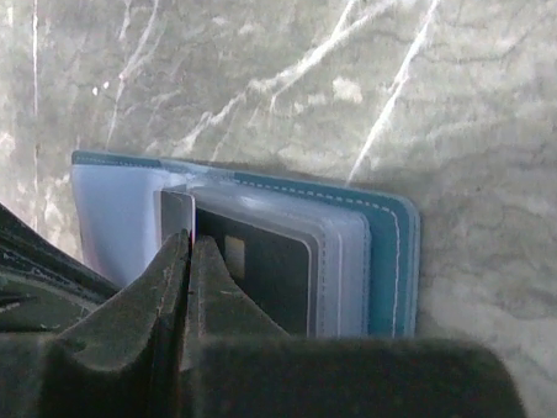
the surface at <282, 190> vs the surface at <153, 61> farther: the surface at <153, 61>
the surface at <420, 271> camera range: 12.4 centimeters
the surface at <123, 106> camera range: 20.4 centimeters
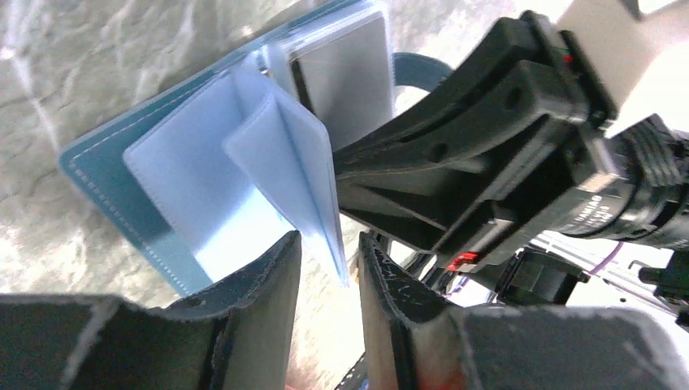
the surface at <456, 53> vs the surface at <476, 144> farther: the surface at <456, 53>
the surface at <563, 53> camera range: 12.3 centimeters
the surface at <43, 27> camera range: 9.5 centimeters
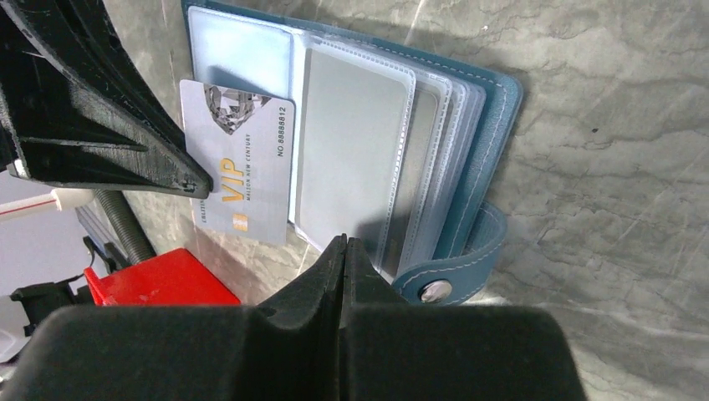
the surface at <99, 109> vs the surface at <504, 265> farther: the surface at <99, 109>
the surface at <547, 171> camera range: 11.0 centimeters
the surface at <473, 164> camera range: 12.0 centimeters
